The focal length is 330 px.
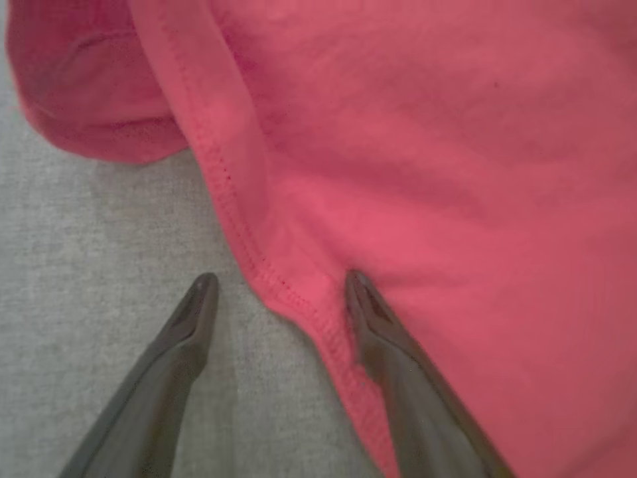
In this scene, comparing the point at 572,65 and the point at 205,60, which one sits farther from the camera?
the point at 572,65

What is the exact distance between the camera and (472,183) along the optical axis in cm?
11.9

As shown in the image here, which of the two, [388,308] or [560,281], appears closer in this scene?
[388,308]

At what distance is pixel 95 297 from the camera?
0.296 feet

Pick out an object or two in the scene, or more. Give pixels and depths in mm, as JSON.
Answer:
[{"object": "garment", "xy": [452, 166], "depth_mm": 117}]

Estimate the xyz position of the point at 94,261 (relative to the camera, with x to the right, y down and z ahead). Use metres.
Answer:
(-0.071, 0.007, 0.094)

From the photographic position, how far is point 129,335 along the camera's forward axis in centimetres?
8.9

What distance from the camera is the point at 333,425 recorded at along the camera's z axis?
0.093 meters

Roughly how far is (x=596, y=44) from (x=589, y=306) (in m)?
0.099

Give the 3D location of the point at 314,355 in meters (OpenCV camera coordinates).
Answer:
(-0.001, 0.036, 0.099)

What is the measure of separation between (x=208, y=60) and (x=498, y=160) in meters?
0.101

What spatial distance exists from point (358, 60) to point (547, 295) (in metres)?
0.099

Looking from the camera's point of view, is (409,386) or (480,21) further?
(480,21)

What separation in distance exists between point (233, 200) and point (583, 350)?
118 millimetres

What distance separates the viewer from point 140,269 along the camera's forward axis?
0.317 ft

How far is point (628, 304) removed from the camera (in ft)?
0.372

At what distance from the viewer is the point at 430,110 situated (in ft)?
0.380

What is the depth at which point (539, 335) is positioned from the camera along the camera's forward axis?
10.8 centimetres
